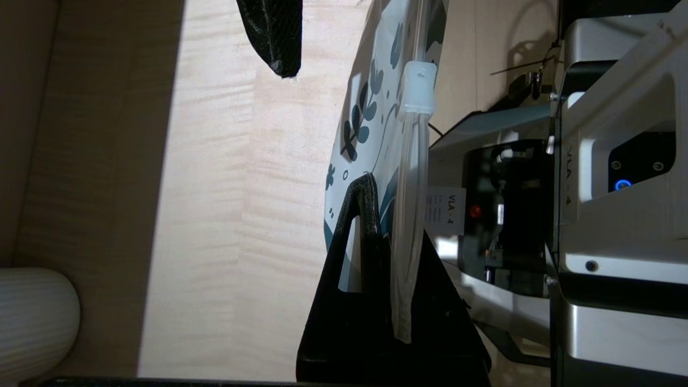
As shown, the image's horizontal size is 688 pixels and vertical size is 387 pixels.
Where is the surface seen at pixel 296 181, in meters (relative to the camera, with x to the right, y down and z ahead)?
(-0.041, -0.012, 0.283)

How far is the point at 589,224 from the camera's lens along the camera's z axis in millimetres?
320

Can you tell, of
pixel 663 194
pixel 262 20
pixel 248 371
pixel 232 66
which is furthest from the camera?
pixel 232 66

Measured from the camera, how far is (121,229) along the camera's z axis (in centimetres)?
30.7

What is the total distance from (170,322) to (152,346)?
0.084 ft

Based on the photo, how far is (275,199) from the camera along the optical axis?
28.4 centimetres

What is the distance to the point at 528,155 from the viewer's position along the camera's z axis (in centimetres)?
84.5

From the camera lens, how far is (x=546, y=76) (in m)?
0.499

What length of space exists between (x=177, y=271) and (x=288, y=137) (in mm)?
147

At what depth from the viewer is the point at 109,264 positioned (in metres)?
0.304

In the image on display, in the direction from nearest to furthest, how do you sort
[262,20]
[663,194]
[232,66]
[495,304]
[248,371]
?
[262,20] → [663,194] → [248,371] → [232,66] → [495,304]

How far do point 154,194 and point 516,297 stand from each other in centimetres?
71.5

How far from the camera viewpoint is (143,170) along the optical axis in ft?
1.021

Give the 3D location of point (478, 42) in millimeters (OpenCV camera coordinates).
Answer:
(413, -483, 1090)

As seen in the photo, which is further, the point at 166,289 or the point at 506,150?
the point at 506,150

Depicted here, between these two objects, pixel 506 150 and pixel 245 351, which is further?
pixel 506 150

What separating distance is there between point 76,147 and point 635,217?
47.7cm

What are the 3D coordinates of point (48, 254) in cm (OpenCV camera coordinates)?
(-27.9, 5.5, 31.8)

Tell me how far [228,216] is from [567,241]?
34.6cm

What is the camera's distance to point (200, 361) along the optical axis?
275mm

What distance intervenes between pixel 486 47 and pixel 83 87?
1082 mm

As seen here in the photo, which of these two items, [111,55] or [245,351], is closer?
[245,351]

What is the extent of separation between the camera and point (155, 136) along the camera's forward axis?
314 millimetres
